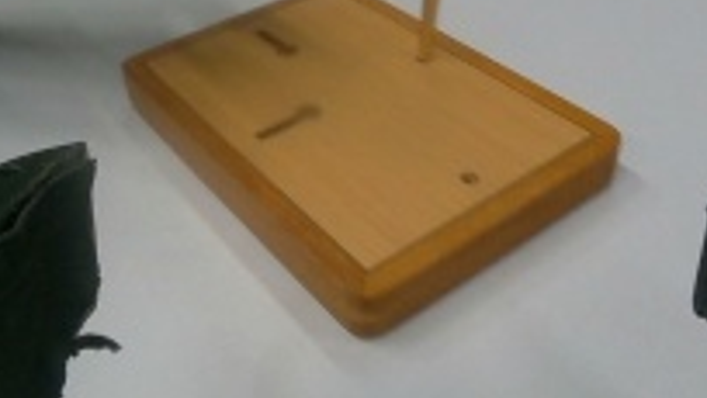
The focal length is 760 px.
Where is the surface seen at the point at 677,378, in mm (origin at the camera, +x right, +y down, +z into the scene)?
(91, 50, 218)

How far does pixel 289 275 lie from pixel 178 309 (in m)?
0.04

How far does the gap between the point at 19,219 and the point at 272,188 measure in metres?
0.18

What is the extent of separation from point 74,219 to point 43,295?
1.0cm

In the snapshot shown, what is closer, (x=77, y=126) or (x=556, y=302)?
(x=556, y=302)

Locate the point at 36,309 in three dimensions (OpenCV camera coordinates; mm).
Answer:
(-33, 11, 77)

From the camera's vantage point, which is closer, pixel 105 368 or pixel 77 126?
pixel 105 368

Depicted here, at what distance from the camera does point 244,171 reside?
0.856 ft

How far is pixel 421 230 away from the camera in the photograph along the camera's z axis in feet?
0.77

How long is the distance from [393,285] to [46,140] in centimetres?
17.9

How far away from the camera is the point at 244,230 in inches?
10.63

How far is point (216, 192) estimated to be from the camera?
280 millimetres

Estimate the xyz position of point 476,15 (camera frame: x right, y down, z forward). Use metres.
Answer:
(0.062, -0.093, 0.380)

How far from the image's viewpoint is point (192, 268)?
0.841 ft

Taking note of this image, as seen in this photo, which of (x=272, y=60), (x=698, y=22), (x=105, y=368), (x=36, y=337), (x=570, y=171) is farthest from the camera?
(x=698, y=22)

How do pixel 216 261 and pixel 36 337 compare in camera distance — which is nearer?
pixel 36 337

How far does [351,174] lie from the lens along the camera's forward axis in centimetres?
25.7

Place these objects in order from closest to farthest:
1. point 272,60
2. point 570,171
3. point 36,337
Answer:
1. point 36,337
2. point 570,171
3. point 272,60

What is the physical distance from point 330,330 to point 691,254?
12.1 cm

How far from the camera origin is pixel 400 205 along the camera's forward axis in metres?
0.24

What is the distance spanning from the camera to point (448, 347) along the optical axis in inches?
9.01

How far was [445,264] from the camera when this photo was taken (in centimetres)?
23.2

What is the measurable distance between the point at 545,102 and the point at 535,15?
0.359 feet
